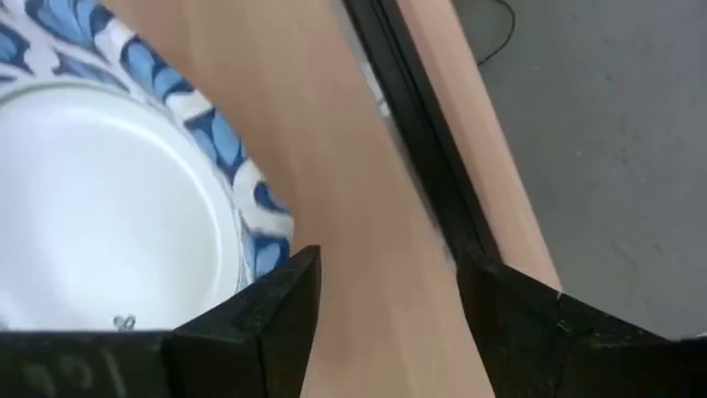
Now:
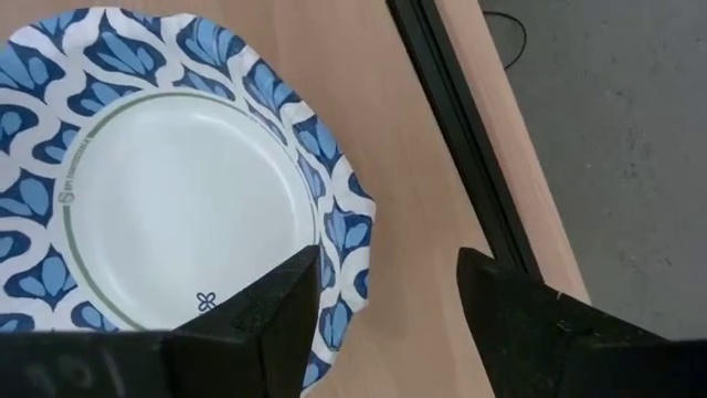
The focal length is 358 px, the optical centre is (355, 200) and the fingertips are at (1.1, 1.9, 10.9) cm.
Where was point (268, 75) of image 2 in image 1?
[146, 58]
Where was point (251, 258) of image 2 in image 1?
[168, 277]
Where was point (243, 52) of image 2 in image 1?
[110, 27]
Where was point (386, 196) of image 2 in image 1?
[322, 201]
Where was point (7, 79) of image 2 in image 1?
out of view
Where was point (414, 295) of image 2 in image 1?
[362, 313]
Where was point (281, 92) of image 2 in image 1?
[164, 79]
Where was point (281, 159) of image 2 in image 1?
[194, 164]
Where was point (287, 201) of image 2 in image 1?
[205, 207]
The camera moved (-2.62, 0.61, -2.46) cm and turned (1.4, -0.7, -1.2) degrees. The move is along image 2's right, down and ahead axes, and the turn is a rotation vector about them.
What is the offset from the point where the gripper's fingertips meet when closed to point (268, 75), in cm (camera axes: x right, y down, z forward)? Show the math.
In image 1: (146, 58)
Lens distortion: small
Without the rotation = (146, 58) rotated by (-1.4, 0.7, 1.2) degrees = (157, 65)
Disparity in x = 157 - 268 = -111 px
Pixels from centre = 157 - 355 = -198 px
Depth = (focal length * move right - pixels from centre * move ahead) / disparity = (358 * (-2.62) - (-198) * (-2.46)) / (-111) = (-937.96 - 487.08) / (-111) = -1425.04 / (-111) = 12.8 cm
Right of the camera = (x - centre x) * depth / focal length = (268 - 355) * 12.8 / 358 = -3.1 cm
Down from the camera = (y - centre y) * depth / focal length = (75 - 200) * 12.8 / 358 = -4.5 cm
Offset = (right, down, depth) - fingertips = (-3.1, -4.5, 12.8) - (1.1, 1.9, 10.9) = (-4.2, -6.4, 1.9) cm
Between the fingers? no
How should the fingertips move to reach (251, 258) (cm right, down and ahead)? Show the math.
In image 1: (168, 277)
Lens distortion: small
Without the rotation = (168, 277) rotated by (-1.4, 0.7, 1.2) degrees = (171, 282)
Disparity in x = 171 - 251 = -80 px
Pixels from centre = 171 - 355 = -184 px
Depth = (focal length * move right - pixels from centre * move ahead) / disparity = (358 * (-2.62) - (-184) * (-2.46)) / (-80) = (-937.96 - 452.64) / (-80) = -1390.6 / (-80) = 17.4 cm
Right of the camera = (x - centre x) * depth / focal length = (251 - 355) * 17.4 / 358 = -5.1 cm
Down from the camera = (y - centre y) * depth / focal length = (258 - 200) * 17.4 / 358 = 2.8 cm
Offset = (right, down, depth) - fingertips = (-5.1, 2.8, 17.4) - (1.1, 1.9, 10.9) = (-6.2, 0.9, 6.5) cm
Between the fingers? no
